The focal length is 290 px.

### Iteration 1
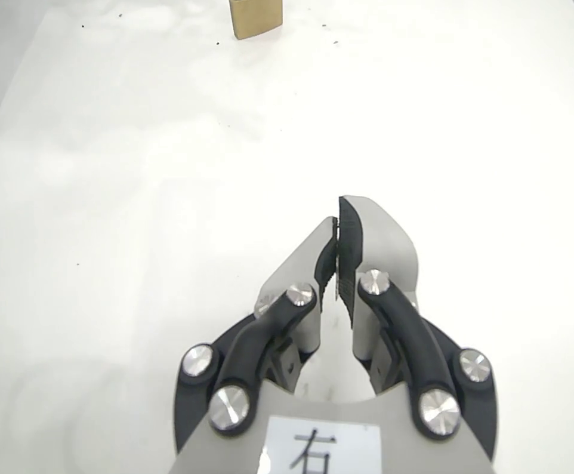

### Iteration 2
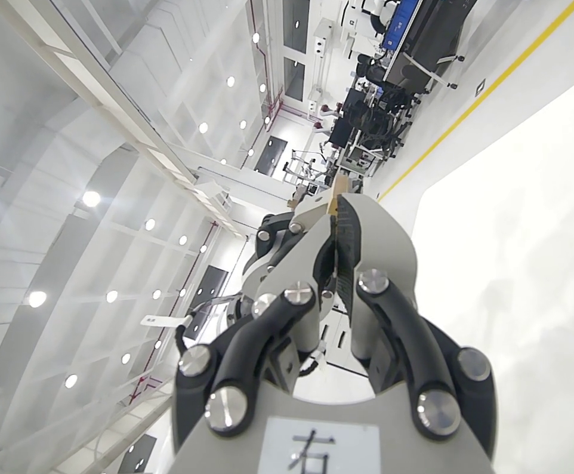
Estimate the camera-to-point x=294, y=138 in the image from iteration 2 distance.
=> 7852 mm.

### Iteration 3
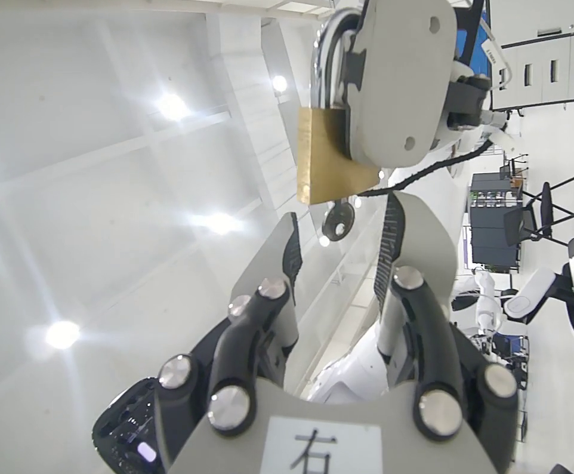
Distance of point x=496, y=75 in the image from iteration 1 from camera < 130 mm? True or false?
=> False.
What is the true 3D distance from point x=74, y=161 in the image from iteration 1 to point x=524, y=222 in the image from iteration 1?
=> 312 mm.
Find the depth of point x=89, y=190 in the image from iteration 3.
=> 3979 mm.
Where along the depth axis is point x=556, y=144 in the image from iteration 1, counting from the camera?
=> 206 mm.
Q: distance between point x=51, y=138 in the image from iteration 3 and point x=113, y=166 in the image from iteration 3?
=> 760 mm.
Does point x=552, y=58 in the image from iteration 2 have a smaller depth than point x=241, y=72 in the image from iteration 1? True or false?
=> False.
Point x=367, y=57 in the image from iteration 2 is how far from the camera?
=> 3600 mm.
